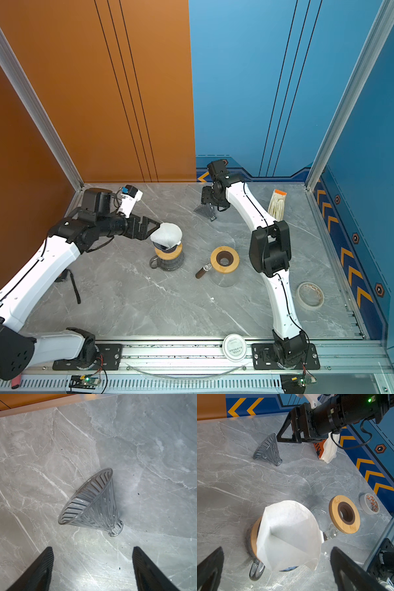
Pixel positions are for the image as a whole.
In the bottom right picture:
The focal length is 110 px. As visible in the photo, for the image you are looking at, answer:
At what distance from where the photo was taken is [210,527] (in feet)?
0.85

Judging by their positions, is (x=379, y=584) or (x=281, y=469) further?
(x=281, y=469)

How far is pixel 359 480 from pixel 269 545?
0.61 m

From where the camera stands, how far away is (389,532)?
23.87 inches

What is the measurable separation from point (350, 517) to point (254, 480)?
1.027 feet

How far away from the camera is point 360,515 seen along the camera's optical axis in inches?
21.98

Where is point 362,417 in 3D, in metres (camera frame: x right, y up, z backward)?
(0.114, 0.123, -0.212)

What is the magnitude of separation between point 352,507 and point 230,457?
414mm

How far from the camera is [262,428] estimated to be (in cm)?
46.1

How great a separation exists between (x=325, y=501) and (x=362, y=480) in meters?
0.32

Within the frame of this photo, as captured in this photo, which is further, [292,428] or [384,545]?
[384,545]

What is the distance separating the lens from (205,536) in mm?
248

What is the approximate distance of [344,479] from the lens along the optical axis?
23.53 inches

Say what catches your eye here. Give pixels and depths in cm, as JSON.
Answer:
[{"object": "white coffee filter", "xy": [288, 535], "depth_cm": 22.4}]

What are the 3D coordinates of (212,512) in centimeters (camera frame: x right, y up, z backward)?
(-22.9, -5.2, -27.2)

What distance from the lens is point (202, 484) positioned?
0.28 meters

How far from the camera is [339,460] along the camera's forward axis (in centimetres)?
63.4

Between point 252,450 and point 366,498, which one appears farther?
point 366,498
